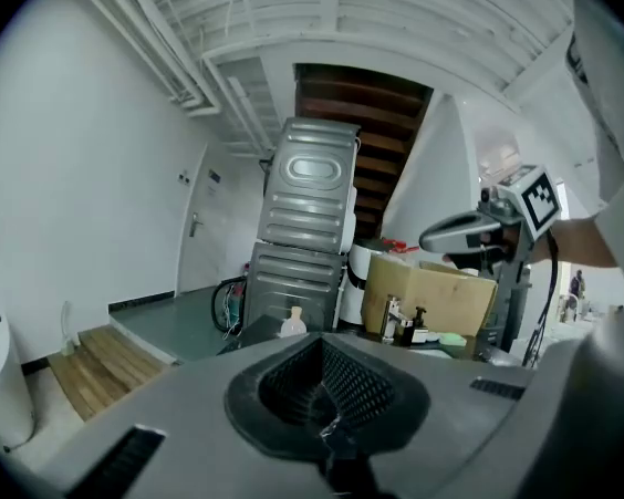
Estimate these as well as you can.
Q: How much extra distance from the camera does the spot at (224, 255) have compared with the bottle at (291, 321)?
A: 2.52 m
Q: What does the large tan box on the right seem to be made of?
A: Cardboard
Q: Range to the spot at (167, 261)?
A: 1.73 m
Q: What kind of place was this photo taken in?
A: It is an indoor room with white walls, exposed pipes overhead and the underside of a staircase at the back.
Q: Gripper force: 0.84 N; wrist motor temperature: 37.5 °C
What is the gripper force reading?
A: 0.84 N
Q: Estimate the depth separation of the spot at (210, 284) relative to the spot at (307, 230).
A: 1.79 m
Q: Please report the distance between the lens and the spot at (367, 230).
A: 2.69 m
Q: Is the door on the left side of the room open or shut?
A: The door on the left looks shut.
